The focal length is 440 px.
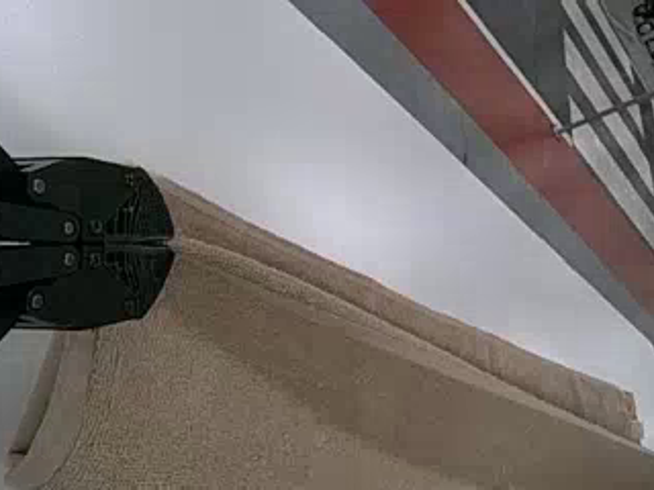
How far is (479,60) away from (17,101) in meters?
2.928

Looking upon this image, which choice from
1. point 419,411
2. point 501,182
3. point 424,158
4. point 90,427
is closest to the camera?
point 90,427

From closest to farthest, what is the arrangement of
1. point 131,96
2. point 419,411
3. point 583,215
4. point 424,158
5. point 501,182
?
point 131,96, point 419,411, point 424,158, point 501,182, point 583,215

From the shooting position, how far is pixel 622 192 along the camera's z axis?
415.7 cm

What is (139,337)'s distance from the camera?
8.90 inches

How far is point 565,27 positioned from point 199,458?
5166 mm

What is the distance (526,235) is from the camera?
0.587 meters

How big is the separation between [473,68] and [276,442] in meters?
2.777

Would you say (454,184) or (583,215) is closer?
(454,184)

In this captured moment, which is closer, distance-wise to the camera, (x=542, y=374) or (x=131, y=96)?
(x=131, y=96)

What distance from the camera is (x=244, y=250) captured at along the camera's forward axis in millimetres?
286

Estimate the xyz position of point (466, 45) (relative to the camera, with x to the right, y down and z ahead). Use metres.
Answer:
(0.840, -1.198, 2.649)

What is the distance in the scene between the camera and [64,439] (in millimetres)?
198

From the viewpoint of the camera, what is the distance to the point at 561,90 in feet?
12.022

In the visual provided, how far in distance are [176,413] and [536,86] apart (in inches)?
145.54

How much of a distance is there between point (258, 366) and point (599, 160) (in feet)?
14.690

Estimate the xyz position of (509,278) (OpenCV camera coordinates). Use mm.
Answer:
(218, 40, 530)

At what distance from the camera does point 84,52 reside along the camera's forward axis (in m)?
0.252

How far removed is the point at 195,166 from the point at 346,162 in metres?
0.143

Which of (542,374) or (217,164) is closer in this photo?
(217,164)

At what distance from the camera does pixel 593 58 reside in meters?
4.657

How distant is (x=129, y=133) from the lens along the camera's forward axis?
0.849 ft

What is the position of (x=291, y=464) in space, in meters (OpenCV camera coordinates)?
(-0.022, 0.138, 0.276)
